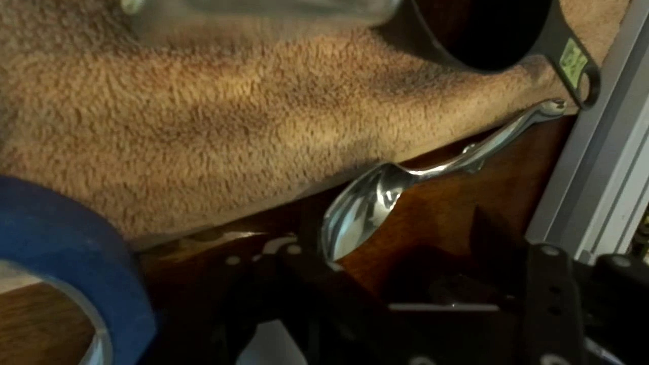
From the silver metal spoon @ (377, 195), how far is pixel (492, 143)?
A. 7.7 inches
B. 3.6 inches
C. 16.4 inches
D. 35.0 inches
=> B. 3.6 inches
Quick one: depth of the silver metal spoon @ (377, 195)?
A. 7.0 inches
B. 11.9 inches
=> A. 7.0 inches
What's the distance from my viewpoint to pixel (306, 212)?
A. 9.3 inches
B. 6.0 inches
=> B. 6.0 inches
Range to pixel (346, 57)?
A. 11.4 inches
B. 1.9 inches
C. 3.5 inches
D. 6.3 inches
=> D. 6.3 inches
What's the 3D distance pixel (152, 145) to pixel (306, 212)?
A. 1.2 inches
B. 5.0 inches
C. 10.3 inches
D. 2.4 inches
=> D. 2.4 inches
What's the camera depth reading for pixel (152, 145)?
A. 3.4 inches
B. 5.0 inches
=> B. 5.0 inches
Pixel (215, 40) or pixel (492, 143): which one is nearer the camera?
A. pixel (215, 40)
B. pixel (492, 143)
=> A. pixel (215, 40)
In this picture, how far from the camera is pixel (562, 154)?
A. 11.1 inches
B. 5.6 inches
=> A. 11.1 inches
